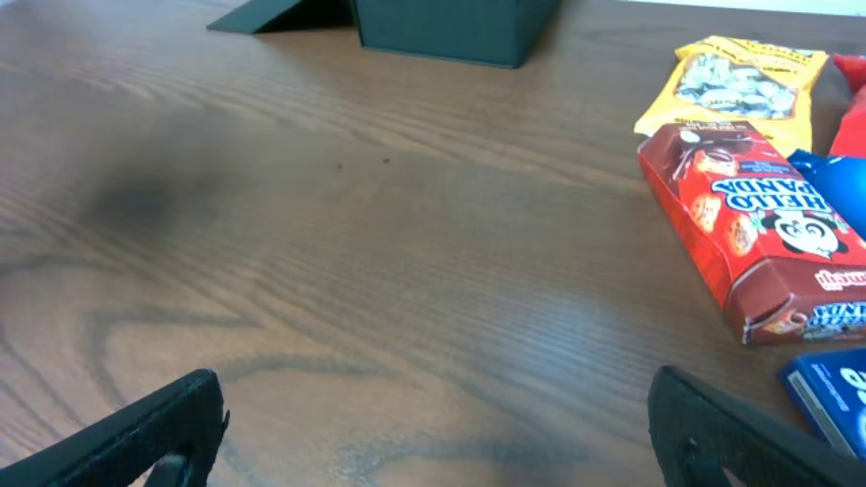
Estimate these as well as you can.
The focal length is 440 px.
Q: Would swinging the camera left bring the red glossy biscuit-treat packet at (777,250) closer to the middle of the image?
A: no
Q: When packing items in order from the camera's right side to its left side, would the gripper be packed after the red glossy biscuit-treat packet at (777,250)?
A: yes
Q: Suppose the blue packet at (822,378) gets bumped leftward in the photo. Does that move it toward the centre?
A: yes
